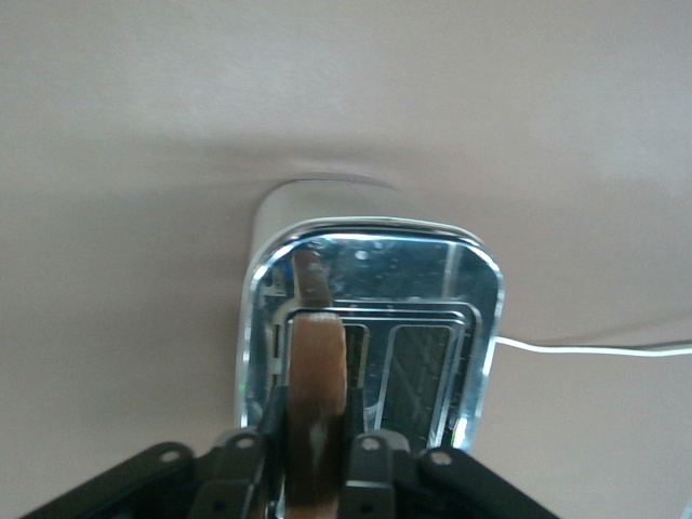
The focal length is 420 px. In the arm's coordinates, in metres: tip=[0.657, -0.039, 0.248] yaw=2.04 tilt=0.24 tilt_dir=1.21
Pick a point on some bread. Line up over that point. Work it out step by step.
Bread: at (316, 404)
Spot straight below the gripper: (321, 413)
Error right in the image ≈ -0.004 m
Error up in the image ≈ 0.019 m
Image right, in the arm's axes = (cos(yaw), sin(yaw)) = (cos(2.04), sin(2.04)) = (-0.452, 0.892)
Image up, in the arm's axes = (-sin(yaw), cos(yaw)) = (-0.892, -0.452)
Move = error right × image right + error up × image up = -0.004 × (-0.452, 0.892) + 0.019 × (-0.892, -0.452) = (-0.015, -0.012) m
Goal = tip + move = (0.657, -0.039) + (-0.015, -0.012) = (0.642, -0.051) m
Distance to move = √((-0.015)² + (-0.012)²) = 0.019 m
Lined up already (within 0.02 m)? 0.019 < 0.02, so yes
